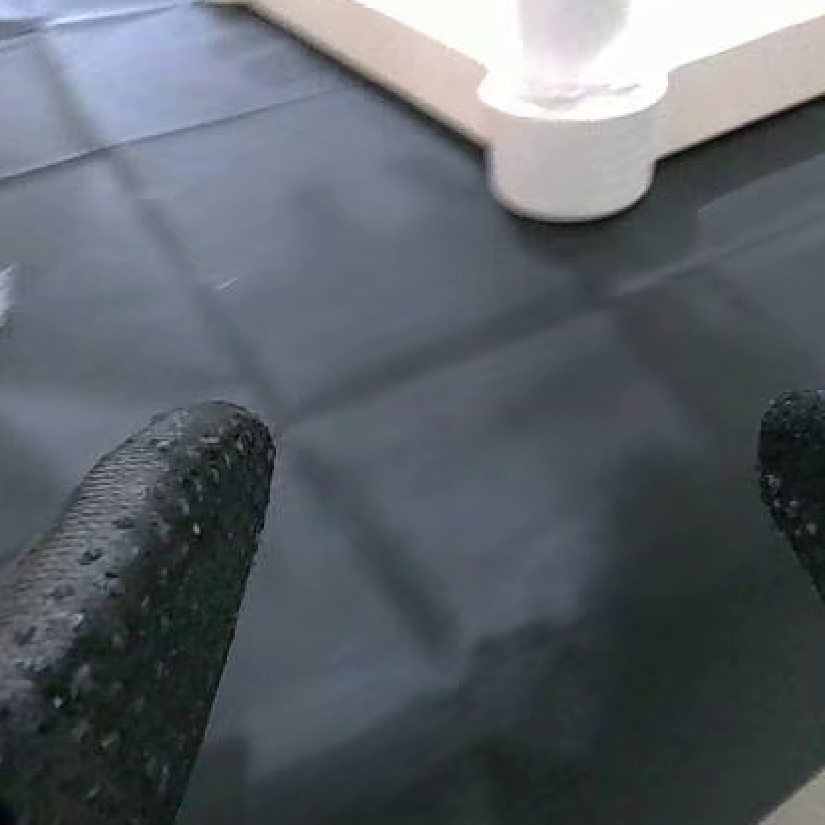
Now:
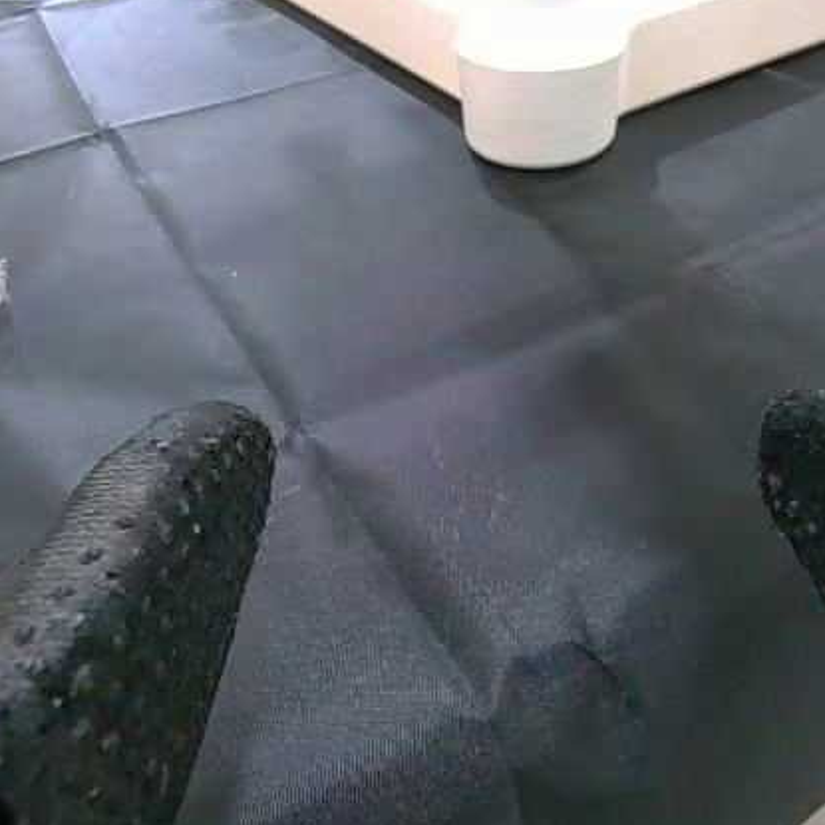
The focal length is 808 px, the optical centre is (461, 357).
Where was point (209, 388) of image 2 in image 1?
[199, 389]
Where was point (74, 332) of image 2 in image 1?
[72, 338]
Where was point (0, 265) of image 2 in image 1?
[1, 276]
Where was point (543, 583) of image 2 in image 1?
[512, 569]
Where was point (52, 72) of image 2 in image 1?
[55, 93]
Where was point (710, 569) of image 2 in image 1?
[672, 555]
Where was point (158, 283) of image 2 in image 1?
[152, 291]
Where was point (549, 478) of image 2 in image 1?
[521, 471]
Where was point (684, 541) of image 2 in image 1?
[648, 529]
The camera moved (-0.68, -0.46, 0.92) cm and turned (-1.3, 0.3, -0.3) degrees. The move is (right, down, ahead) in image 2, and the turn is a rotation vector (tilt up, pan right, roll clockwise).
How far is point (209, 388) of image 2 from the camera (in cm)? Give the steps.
Same point in image 1: (199, 389)
Lens distortion: small
With the camera's turn undone = (199, 389) rotated by (1.3, -0.3, 0.3) degrees = (194, 369)
Disparity in y = 369 - 388 = -19 px
Pixels from centre = 369 - 357 = 12 px
Depth = (focal length * move down - pixels from centre * move ahead) / disparity = (808 * (-0.46) - 12 * 0.92) / (-19) = (-371.68 - 11.04) / (-19) = -382.72 / (-19) = 20.1 cm
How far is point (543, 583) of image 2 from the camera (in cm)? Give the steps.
Same point in image 1: (512, 569)
Lens distortion: small
With the camera's turn undone = (512, 569) rotated by (1.3, -0.3, 0.3) degrees = (506, 550)
Disparity in x = 506 - 543 = -37 px
Pixels from centre = 506 - 461 = 45 px
Depth = (focal length * move right - pixels from centre * move ahead) / disparity = (808 * (-0.68) - 45 * 0.92) / (-37) = (-549.44 - 41.4) / (-37) = -590.84 / (-37) = 16.0 cm
